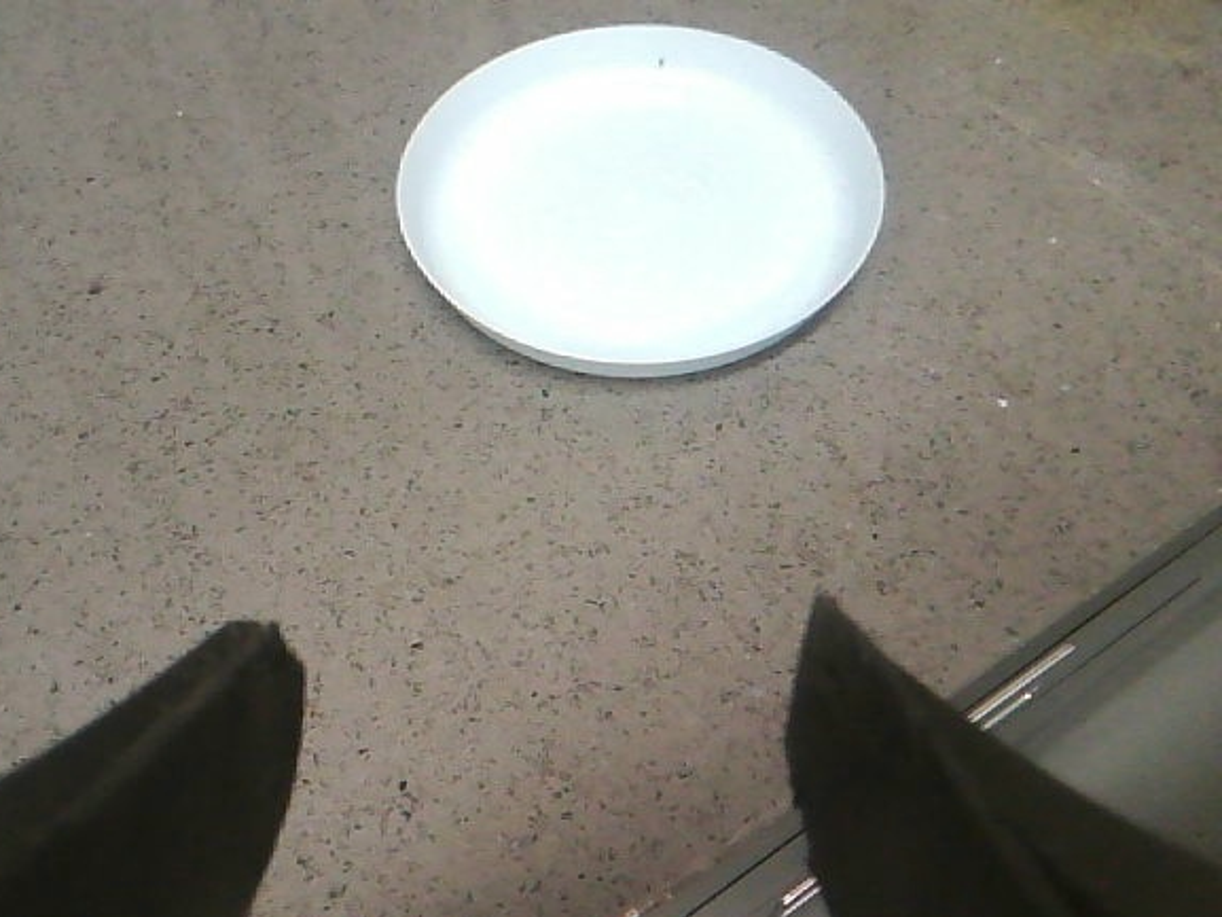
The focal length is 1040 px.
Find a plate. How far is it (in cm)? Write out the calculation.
Position in the image: (636, 200)
Opposite edges: (397, 201), (884, 201)
Apparent span = 884 − 397 = 487 px
Physical span ≈ 18.1 cm
Distance from the camera = focal length × physical span / apparent span = 1040 × 18.1 / 487 = 38.7 cm
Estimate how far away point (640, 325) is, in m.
0.371
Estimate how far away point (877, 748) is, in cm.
9.6
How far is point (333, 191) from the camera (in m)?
0.425
